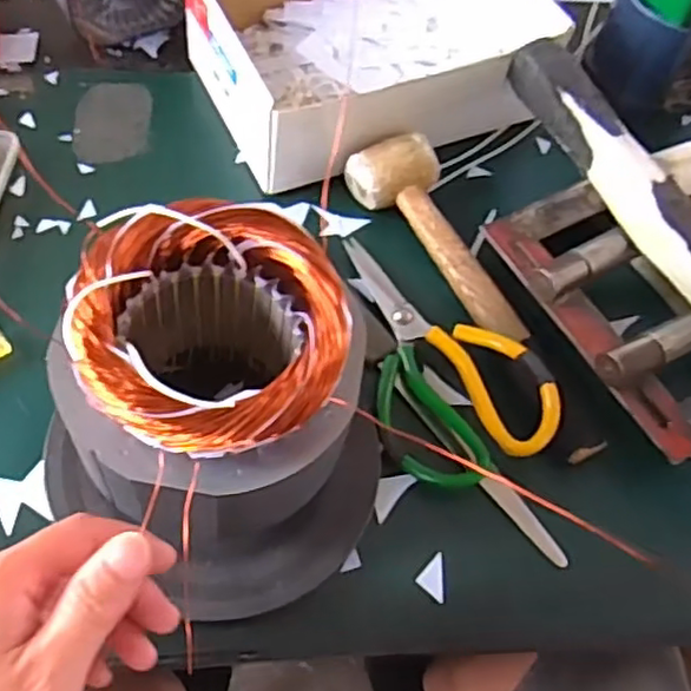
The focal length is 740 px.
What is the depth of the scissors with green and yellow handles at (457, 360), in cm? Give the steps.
Endpoints: (354, 240), (425, 480)
Physical span ≈ 16.1 cm
Apparent span = √((425 − 354)² + (480 − 240)²) = 250 px
Distance from the camera = focal length × physical span ÷ apparent span = 740 × 16.1 ÷ 250 = 47.7 cm
